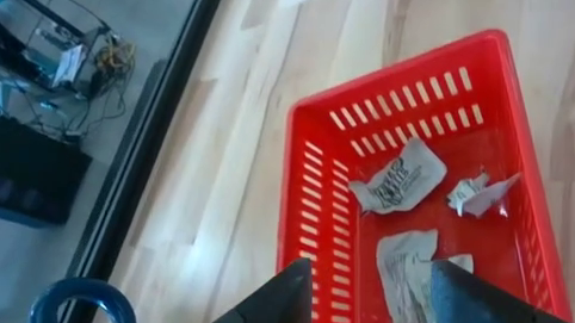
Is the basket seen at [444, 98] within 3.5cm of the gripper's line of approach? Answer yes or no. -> No.
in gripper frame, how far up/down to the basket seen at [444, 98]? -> Shift 4.1cm up.
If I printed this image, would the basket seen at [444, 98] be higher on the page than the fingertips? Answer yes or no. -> Yes.
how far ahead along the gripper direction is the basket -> It's 10.5cm.
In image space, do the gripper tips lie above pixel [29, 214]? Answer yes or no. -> No.
